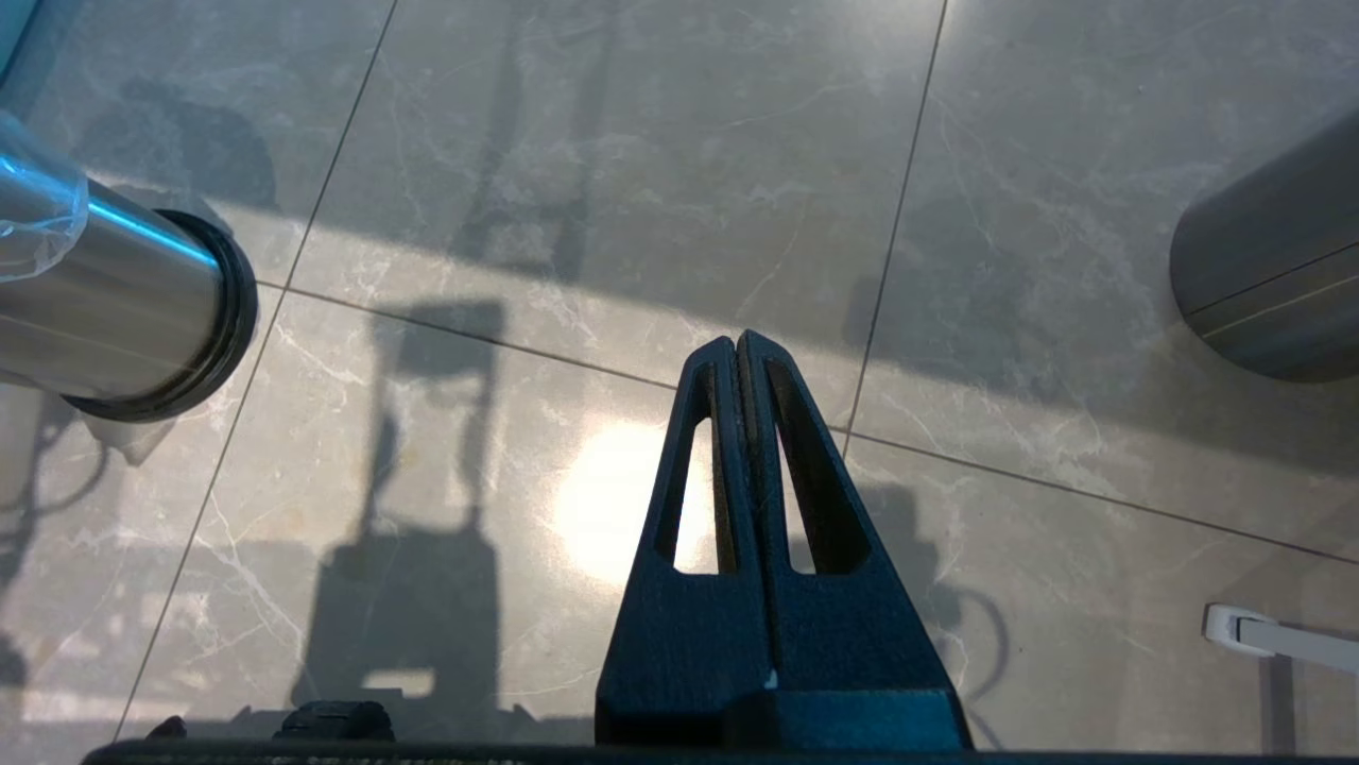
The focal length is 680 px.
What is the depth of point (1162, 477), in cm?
62.8
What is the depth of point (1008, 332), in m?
0.658
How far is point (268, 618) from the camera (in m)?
0.651
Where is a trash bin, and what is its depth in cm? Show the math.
Pixel: (117, 308)
Edges: (39, 388), (138, 202)
Size in the image = √((138 − 39)² + (388 − 202)²) = 211 px
True size ≈ 18.2 cm
Depth = focal length × true size / size in the image = 680 × 18.2 / 211 = 58.7 cm
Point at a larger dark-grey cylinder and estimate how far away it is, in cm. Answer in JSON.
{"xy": [1273, 265], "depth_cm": 55.7}
